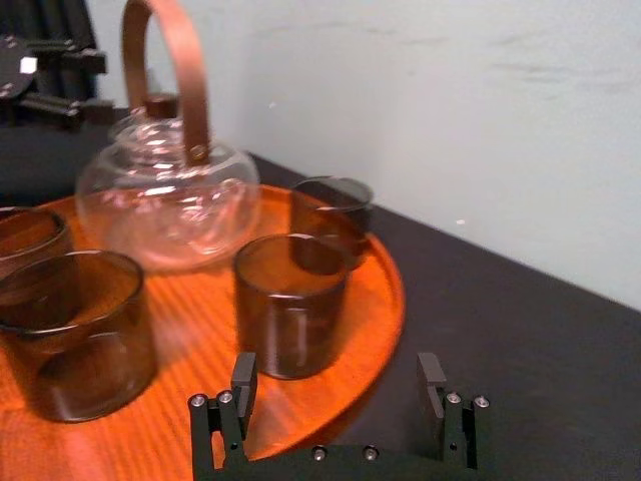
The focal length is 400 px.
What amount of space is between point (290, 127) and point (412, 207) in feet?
0.689

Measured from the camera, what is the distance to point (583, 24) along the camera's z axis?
0.291m

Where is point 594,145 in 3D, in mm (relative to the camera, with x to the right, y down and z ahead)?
(216, -80, 311)

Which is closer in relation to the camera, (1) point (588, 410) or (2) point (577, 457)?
(2) point (577, 457)

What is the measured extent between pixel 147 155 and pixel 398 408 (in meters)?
0.237

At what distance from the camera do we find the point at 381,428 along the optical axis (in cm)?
20.7

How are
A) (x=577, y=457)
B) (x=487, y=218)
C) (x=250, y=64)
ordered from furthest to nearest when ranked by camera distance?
(x=250, y=64) > (x=487, y=218) > (x=577, y=457)

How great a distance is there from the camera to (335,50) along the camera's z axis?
45.0 centimetres

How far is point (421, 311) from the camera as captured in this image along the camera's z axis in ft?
0.972

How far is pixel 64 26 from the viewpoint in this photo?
0.844m

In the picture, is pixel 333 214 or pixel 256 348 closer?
pixel 256 348

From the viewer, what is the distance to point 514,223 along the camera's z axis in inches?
14.73

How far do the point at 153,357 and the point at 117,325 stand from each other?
44 mm

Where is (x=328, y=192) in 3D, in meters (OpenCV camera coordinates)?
(0.005, -0.045, 0.333)

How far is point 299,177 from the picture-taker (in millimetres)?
536

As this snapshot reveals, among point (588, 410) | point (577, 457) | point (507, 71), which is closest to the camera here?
point (577, 457)

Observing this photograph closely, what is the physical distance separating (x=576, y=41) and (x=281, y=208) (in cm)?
29.2

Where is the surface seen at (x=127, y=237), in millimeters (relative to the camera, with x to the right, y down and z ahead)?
(-142, -6, 286)

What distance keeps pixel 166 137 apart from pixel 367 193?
0.160 m

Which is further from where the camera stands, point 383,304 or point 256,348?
point 383,304

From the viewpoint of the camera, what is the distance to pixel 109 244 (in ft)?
0.957

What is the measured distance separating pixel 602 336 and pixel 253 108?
1.647ft

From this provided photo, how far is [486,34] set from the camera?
0.338 metres
